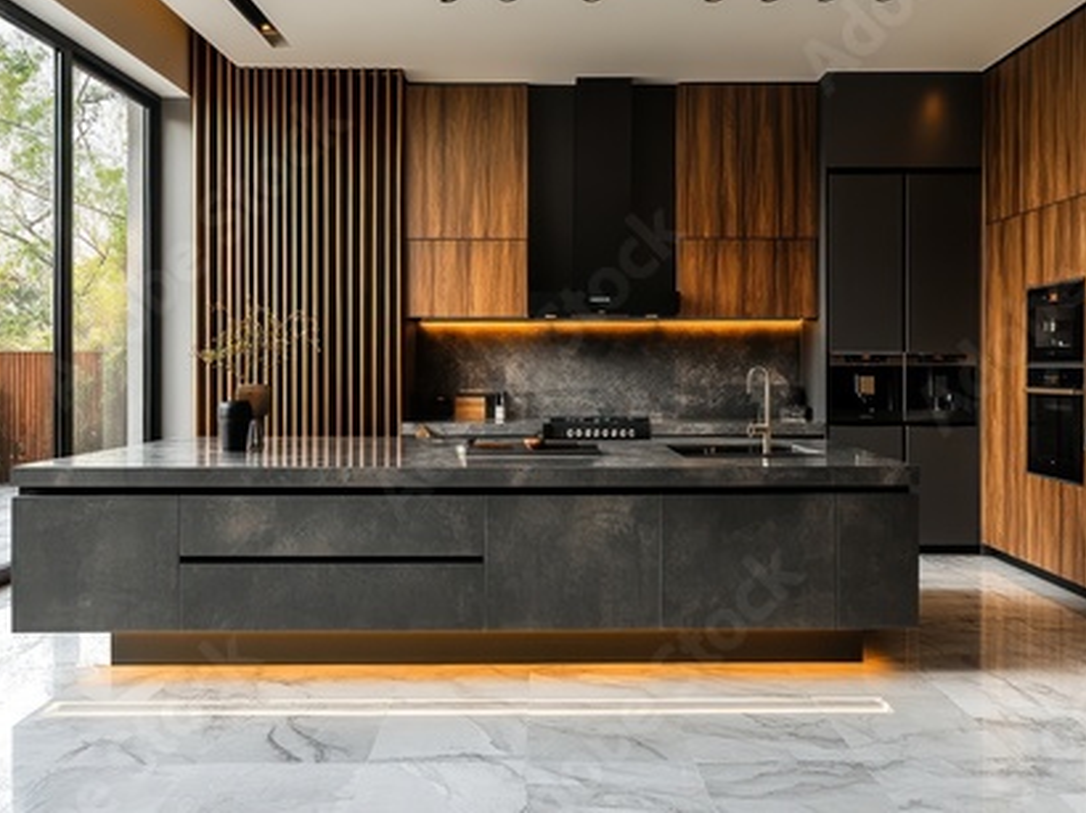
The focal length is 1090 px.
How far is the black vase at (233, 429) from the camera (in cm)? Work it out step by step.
Edges: (235, 399), (235, 452)
Physical span: about 21.5 cm
Span in pixels = 452 - 399 = 53 px
Depth = focal length * physical span / span in pixels = 1090 * 21.5 / 53 = 442.2 cm
